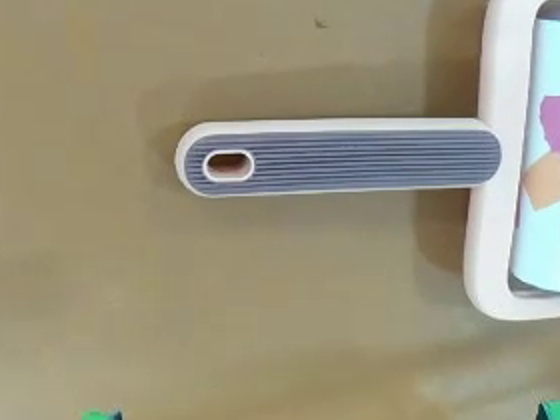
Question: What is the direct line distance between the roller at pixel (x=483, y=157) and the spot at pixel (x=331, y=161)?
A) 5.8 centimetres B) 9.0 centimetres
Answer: A) 5.8 centimetres

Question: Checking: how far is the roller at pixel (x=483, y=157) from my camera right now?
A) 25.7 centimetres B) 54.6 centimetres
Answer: A) 25.7 centimetres

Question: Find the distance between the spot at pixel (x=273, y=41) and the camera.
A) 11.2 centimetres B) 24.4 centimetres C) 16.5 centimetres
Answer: B) 24.4 centimetres

